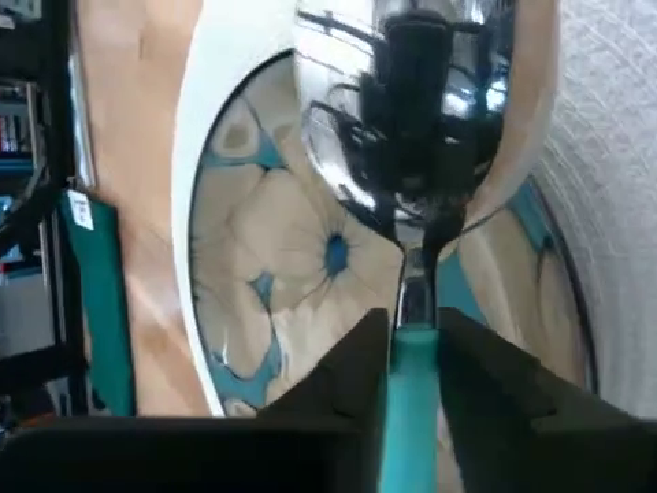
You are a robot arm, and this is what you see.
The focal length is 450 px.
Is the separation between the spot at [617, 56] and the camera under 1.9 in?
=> No
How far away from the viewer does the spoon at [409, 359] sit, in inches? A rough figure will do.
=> About 4 in
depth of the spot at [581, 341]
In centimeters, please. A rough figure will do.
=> About 10 cm
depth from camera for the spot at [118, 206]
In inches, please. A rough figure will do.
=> About 16 in
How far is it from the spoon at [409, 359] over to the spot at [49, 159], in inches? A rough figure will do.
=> About 20 in
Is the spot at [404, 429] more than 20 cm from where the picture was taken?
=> No
